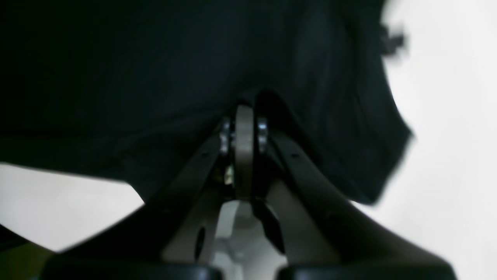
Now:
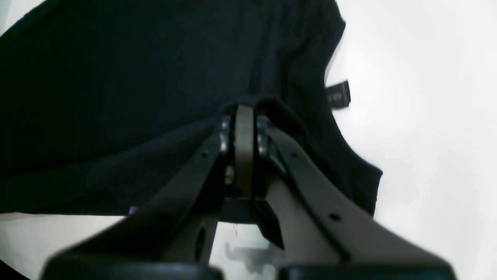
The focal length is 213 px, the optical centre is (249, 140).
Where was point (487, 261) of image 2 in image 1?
[463, 233]
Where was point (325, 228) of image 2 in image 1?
on the gripper
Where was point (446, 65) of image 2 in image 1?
[478, 49]
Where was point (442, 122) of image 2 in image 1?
[461, 104]
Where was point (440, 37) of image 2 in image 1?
[481, 19]
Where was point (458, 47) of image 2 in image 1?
[493, 34]
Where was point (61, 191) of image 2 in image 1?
[27, 104]
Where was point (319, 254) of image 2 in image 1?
on the gripper
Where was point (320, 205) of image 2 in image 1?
on the gripper
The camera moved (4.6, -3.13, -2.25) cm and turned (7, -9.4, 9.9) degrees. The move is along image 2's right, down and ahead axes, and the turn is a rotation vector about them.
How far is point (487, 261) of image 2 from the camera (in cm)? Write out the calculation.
Same point in image 1: (463, 233)
Lens distortion: too large to triangulate
Estimated depth ≈ 17.7 cm
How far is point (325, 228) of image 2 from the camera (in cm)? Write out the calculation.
Same point in image 1: it moves with the camera, so can't triangulate
Estimated depth ≈ 5.4 cm
